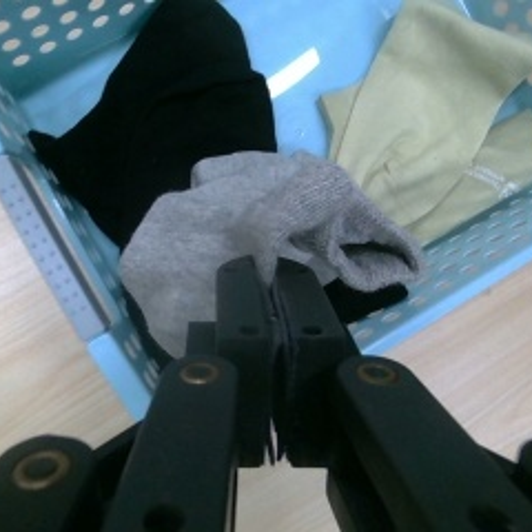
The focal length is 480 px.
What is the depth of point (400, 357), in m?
0.29
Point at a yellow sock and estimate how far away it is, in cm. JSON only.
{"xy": [437, 123], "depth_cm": 28.1}
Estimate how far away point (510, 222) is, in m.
0.25
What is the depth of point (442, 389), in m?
0.30
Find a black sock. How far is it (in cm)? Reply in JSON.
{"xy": [174, 123], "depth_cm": 25.2}
